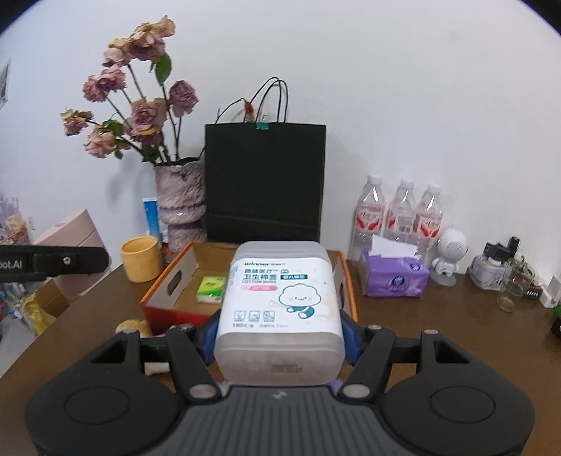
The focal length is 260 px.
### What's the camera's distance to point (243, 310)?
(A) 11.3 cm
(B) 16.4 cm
(A) 11.3 cm

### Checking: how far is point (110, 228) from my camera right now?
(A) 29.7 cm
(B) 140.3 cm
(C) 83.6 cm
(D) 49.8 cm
(C) 83.6 cm

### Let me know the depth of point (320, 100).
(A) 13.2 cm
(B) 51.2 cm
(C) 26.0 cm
(B) 51.2 cm

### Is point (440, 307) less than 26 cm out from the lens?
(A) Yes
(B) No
(B) No

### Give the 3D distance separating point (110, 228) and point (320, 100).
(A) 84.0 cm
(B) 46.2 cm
(A) 84.0 cm

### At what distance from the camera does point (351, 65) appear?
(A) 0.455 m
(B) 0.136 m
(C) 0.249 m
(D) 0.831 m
(A) 0.455 m

